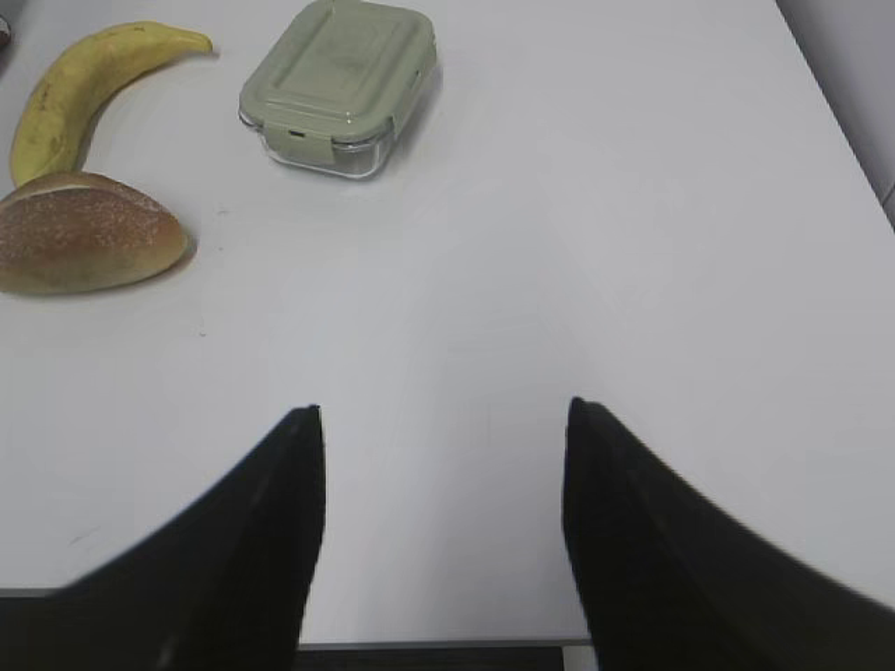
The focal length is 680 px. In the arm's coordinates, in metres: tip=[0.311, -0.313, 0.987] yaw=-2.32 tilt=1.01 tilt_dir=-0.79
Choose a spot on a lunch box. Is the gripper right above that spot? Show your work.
Lunch box: at (339, 84)
Spot straight below the gripper: (401, 641)
Offset right in the picture ~ -0.048 m
Offset up in the picture ~ 0.316 m
Picture right, in the arm's axes = (cos(yaw), sin(yaw)) = (cos(-2.32), sin(-2.32)) = (-0.681, -0.732)
Picture up, in the arm's axes = (-sin(yaw), cos(yaw)) = (0.732, -0.681)
Move = offset right * picture right + offset up * picture up = -0.048 * (-0.681, -0.732) + 0.316 * (0.732, -0.681) = (0.264, -0.180) m
Goal = tip + move = (0.311, -0.313) + (0.264, -0.180) = (0.575, -0.493) m
Length of the move = sqrt(0.264**2 + (-0.180)**2) = 0.320 m
Lined up (within 0.02 m)? 0.320 >= 0.02, so no
